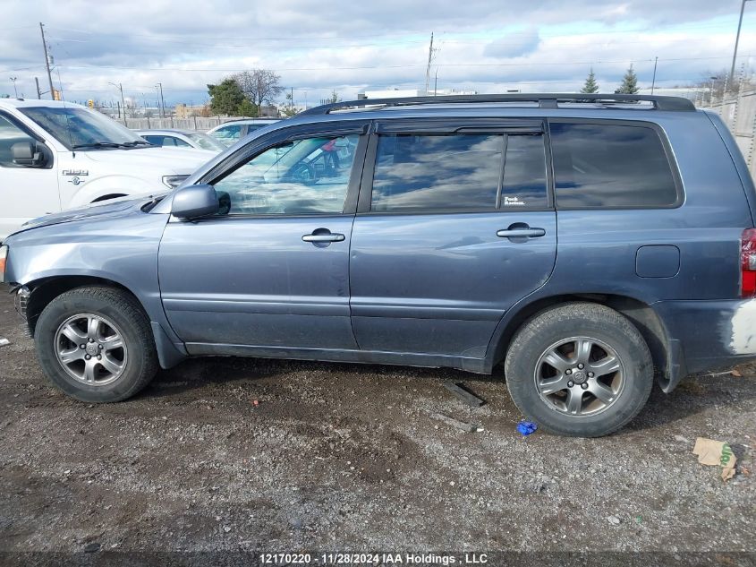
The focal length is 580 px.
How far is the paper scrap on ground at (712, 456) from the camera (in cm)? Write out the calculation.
Edges: (695, 442), (735, 470)
Physical span ≈ 27.8 cm
Span in the image = √((735 - 695)² + (470 - 442)²) = 49 px
Depth = focal length × physical span / span in the image = 580 × 27.8 / 49 = 329.1 cm
